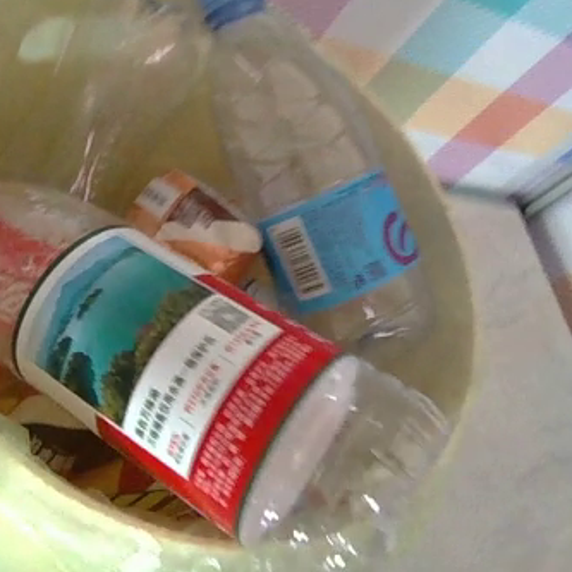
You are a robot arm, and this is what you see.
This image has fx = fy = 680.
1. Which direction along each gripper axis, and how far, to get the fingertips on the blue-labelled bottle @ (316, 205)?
Go 0.8 cm to the right, 5.6 cm down and 20.7 cm forward.
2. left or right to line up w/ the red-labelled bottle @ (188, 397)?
It's left for the red-labelled bottle @ (188, 397).
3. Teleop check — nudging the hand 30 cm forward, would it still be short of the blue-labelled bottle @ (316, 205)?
nope
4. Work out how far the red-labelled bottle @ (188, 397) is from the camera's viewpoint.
I'd estimate 18.4 cm.
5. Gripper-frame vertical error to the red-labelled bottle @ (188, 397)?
The TCP, moving up or down in the gripper's own frame to center on the red-labelled bottle @ (188, 397), needs to go 5.3 cm down.
